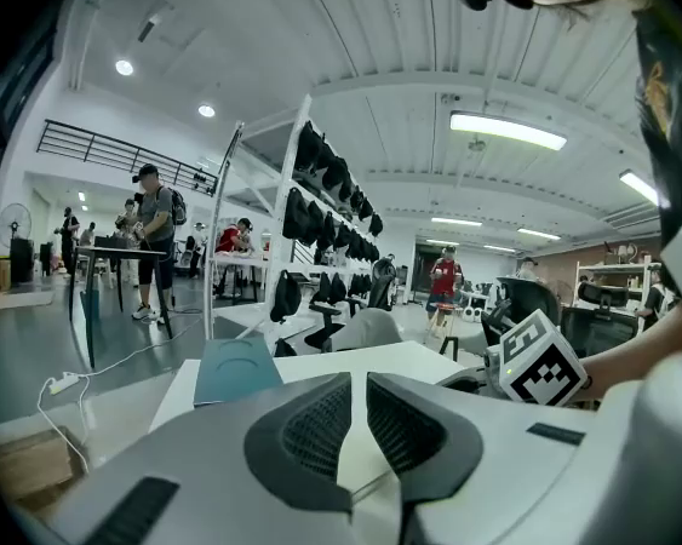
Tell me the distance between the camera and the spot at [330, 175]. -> 1.182 meters
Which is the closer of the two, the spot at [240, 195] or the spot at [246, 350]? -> The spot at [246, 350]
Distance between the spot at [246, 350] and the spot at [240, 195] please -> 1.095 meters
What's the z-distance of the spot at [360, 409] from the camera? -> 0.314 meters
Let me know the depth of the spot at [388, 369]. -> 0.484 meters
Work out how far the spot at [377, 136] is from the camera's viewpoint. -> 2.196 meters
